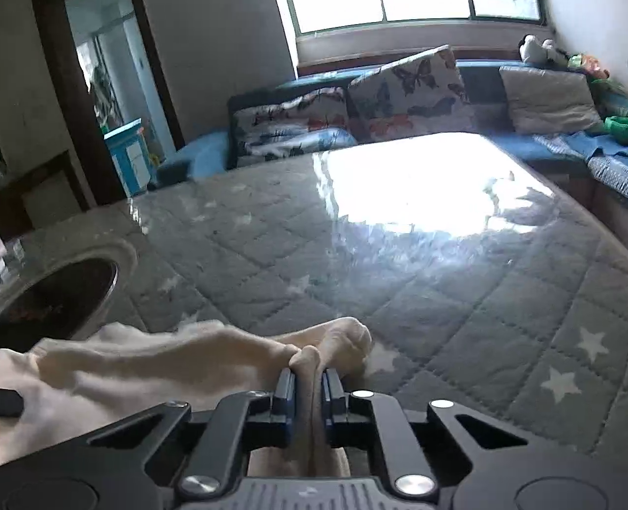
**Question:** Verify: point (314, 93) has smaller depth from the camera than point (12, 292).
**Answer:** No.

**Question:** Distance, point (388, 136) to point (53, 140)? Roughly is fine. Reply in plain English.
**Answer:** The distance separating point (388, 136) and point (53, 140) is roughly 2.4 m.

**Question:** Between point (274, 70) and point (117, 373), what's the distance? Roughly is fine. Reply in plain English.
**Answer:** The Euclidean distance from point (274, 70) to point (117, 373) measures 2.1 m.

